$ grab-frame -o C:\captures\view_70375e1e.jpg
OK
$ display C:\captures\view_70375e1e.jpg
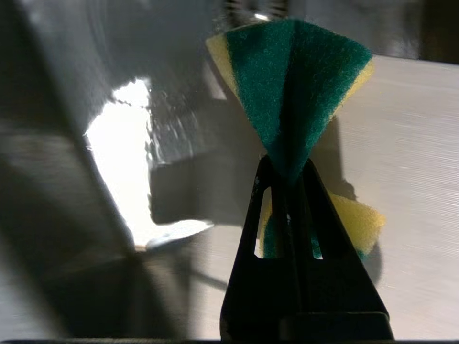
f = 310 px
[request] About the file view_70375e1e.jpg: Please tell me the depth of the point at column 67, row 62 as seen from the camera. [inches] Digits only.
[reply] 13.5
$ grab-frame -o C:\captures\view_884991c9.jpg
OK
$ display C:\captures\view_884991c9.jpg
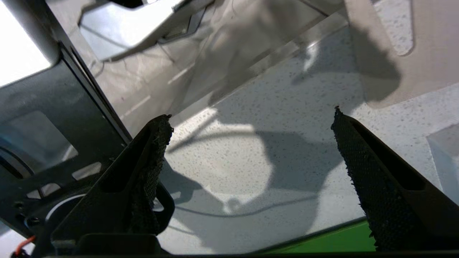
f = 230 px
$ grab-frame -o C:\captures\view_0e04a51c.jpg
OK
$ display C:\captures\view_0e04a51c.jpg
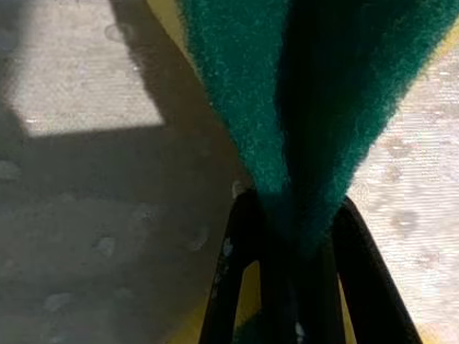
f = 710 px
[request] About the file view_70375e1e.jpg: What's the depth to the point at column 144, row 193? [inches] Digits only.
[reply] 15.1
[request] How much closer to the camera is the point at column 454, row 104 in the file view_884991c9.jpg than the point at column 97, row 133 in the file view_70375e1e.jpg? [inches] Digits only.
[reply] 4.9
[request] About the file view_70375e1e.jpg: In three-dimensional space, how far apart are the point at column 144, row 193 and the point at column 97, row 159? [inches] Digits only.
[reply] 2.5
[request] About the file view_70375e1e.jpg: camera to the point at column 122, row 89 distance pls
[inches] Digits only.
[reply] 14.1
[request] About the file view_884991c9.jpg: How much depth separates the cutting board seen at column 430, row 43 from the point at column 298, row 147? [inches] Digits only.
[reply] 2.8
